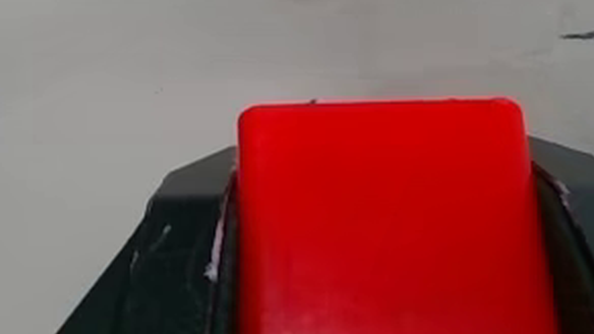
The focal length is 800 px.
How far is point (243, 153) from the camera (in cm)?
8.3
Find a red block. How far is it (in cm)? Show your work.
Location: (399, 310)
Edges: (240, 278), (545, 271)
Apparent size = sqrt((545 - 240)^2 + (278 - 271)^2) = 305 px
True size ≈ 2.8 cm
Depth = focal length * true size / apparent size = 800 * 2.8 / 305 = 7.3 cm
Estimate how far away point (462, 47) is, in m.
0.12
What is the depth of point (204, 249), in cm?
7.1
